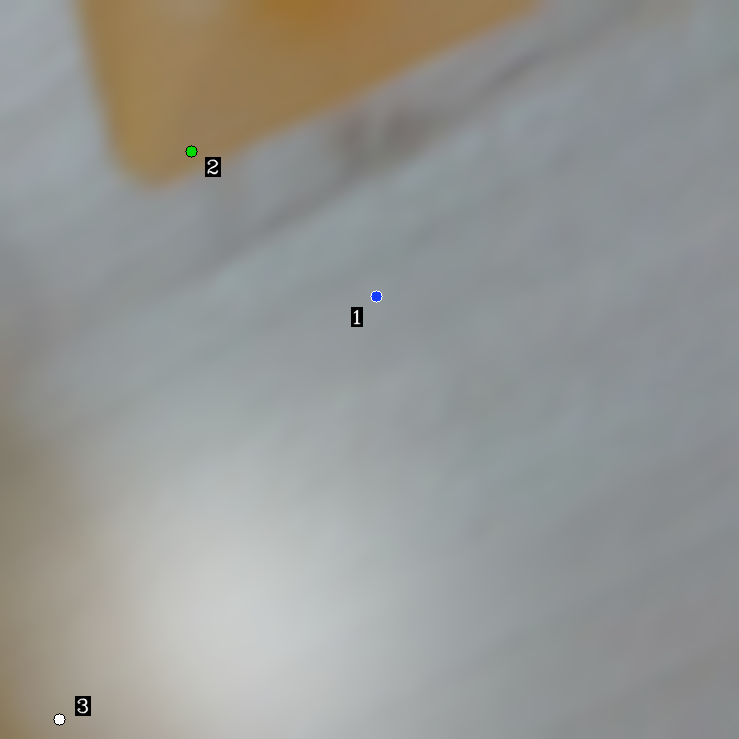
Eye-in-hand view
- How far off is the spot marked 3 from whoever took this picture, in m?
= 0.198
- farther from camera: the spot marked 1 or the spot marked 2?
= spot marked 1
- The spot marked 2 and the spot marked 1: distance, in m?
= 0.034
